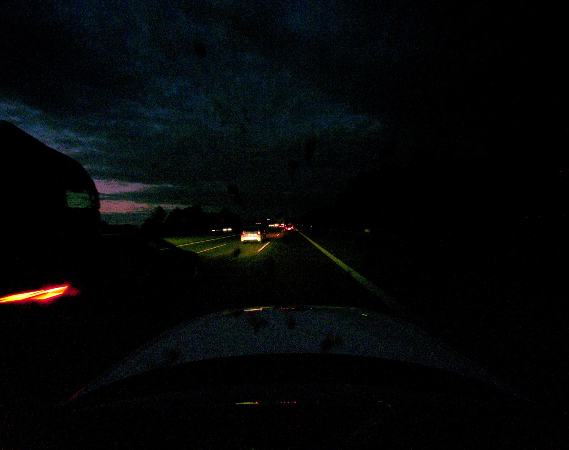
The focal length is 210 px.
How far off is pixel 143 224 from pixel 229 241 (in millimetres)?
40206

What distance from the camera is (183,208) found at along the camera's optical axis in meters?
67.4

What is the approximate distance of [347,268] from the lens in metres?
7.33

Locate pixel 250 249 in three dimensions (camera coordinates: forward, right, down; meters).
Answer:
(13.65, -2.45, 1.65)

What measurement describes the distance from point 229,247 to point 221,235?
15.4m

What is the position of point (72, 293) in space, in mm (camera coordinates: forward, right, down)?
(2356, -2385, 759)

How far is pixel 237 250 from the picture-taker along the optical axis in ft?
43.6

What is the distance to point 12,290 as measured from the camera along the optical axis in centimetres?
195

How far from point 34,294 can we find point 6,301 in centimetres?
23

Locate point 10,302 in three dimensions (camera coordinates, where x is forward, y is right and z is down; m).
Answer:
(1.85, -2.42, 0.68)

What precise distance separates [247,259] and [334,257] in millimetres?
3965

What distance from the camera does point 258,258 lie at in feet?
32.1

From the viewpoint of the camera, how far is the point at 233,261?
9.27m

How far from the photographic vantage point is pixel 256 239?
1637 centimetres

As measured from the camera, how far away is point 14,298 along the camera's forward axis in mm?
1907

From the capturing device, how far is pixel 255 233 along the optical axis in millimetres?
16529
